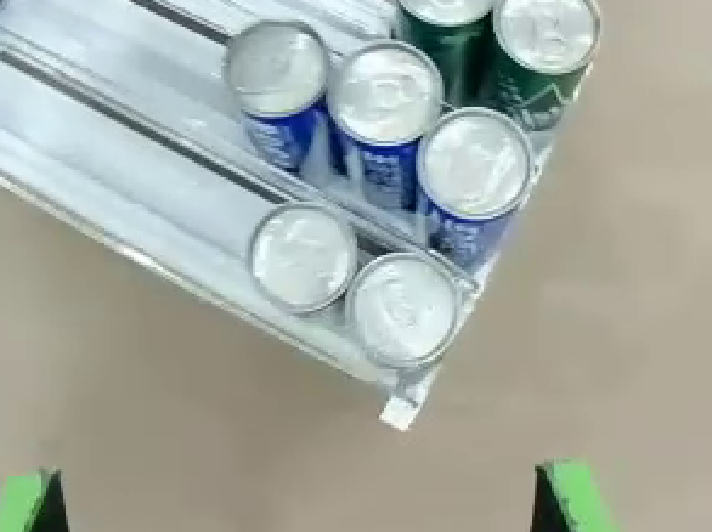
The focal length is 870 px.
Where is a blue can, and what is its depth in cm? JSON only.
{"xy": [475, 161], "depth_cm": 38.2}
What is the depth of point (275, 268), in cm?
40.2
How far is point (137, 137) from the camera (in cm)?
55.0
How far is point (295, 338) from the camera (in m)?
0.51
